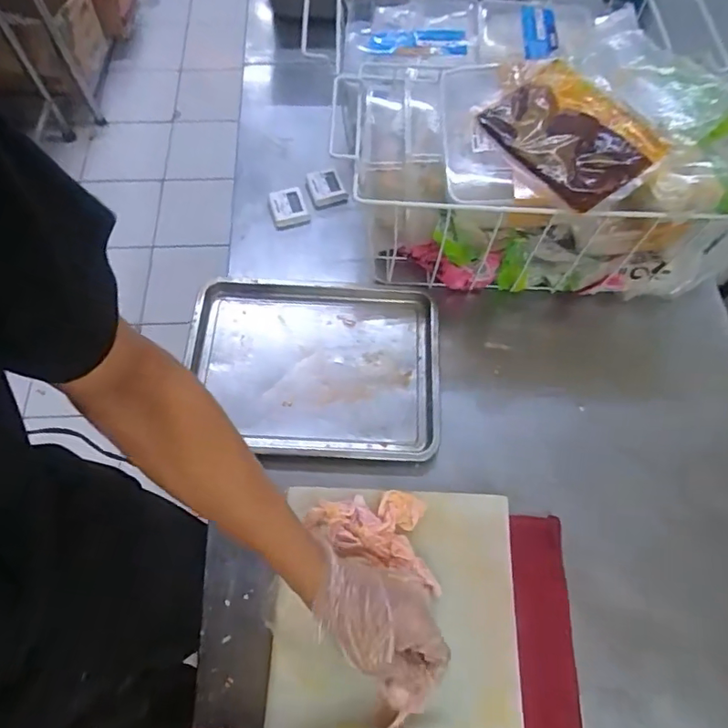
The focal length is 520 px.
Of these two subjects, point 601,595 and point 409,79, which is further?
point 409,79

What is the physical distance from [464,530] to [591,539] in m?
0.154

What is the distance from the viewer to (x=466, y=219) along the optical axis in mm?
620

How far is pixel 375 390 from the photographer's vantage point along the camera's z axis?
2.221ft

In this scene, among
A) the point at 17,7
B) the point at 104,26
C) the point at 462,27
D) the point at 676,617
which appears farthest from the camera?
the point at 104,26

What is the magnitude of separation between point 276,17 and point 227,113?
1.012 metres

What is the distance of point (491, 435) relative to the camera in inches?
25.76

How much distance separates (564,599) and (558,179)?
0.449 meters

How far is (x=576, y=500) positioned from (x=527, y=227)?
33.2 centimetres

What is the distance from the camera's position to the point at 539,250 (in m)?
0.663

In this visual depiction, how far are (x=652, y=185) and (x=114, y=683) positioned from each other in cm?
69.5

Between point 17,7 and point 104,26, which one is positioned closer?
point 17,7

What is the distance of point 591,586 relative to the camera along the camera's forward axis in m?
0.590

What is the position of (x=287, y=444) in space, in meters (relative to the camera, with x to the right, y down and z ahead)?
(-0.092, 0.097, 0.632)

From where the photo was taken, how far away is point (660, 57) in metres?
0.586

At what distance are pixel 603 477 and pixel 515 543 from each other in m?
0.141

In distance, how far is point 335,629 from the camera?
443 mm

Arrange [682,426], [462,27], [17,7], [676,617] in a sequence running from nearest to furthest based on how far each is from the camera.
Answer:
1. [676,617]
2. [682,426]
3. [462,27]
4. [17,7]

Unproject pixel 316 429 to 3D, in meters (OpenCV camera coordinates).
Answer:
(-0.059, 0.081, 0.649)

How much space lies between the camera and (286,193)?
2.600ft

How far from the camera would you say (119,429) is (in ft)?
1.274

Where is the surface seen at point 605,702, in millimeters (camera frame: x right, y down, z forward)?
(249, 349, 540)

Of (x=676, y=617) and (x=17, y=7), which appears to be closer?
(x=676, y=617)
